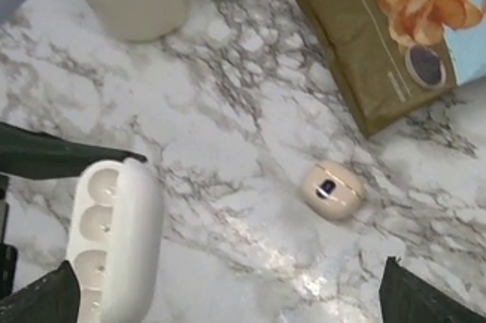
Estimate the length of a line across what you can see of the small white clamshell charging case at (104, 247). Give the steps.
True span: about 3.3 cm
Edge pixels: (69, 243), (159, 254)
Apparent span = sqrt((159 - 69)^2 + (254 - 243)^2) = 91 px
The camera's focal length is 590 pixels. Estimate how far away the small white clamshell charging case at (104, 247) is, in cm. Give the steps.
Depth = focal length * true span / apparent span = 590 * 3.3 / 91 = 21.4 cm
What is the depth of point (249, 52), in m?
0.616
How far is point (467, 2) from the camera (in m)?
0.523
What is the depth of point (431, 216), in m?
0.507
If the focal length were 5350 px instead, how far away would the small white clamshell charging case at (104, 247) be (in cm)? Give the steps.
Depth = focal length * true span / apparent span = 5350 * 3.3 / 91 = 194.0 cm
